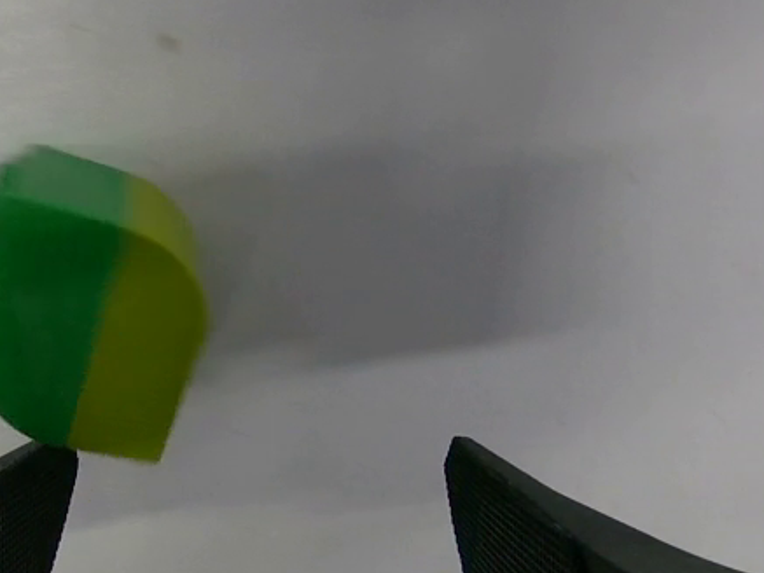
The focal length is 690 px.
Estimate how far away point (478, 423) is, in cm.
18.9
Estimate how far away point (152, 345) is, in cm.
12.1
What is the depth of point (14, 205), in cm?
10.7
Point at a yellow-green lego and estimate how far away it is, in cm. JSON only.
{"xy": [86, 297], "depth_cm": 11.5}
